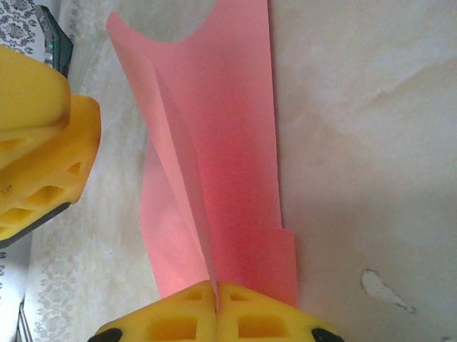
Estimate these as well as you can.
- In which direction and by how much should the end effector translate sideways to align with the salmon-pink paper sheet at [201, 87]? Reply in plain English.
- 0.006 m to the left to line up with the salmon-pink paper sheet.
- How far must the jaws travel forward to reach the level of the salmon-pink paper sheet? Reply in plain English.
- 0.070 m from the fingertips.
- To line the tool tip up with the salmon-pink paper sheet, do you move up or down in the image? Reply in plain English.
- It's up.
